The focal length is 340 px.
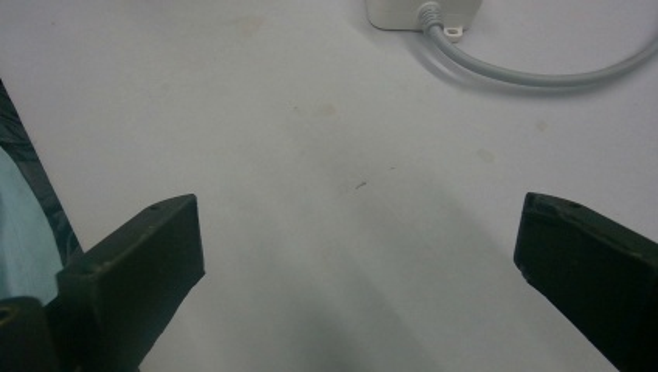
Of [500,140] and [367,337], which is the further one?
[500,140]

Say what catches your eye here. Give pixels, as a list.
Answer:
- looping cord [536,79]

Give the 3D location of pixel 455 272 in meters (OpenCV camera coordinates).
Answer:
(0.057, 0.038, 0.150)

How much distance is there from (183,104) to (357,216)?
116 millimetres

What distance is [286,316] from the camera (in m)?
0.139

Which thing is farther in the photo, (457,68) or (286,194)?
(457,68)

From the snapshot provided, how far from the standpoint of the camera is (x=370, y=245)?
0.154 m

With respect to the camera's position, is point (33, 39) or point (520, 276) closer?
point (520, 276)

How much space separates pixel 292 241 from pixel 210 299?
4.2 centimetres

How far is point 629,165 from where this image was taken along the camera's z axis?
0.583ft

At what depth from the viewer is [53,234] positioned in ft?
0.497

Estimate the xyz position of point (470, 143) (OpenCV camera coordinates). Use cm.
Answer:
(7.7, -2.4, 18.1)

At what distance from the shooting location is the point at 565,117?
191mm

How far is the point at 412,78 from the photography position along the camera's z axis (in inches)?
7.96

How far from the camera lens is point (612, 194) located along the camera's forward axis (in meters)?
0.170

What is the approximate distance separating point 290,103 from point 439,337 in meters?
0.139

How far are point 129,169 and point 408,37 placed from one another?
18.2cm

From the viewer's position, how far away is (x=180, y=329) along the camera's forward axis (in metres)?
0.136
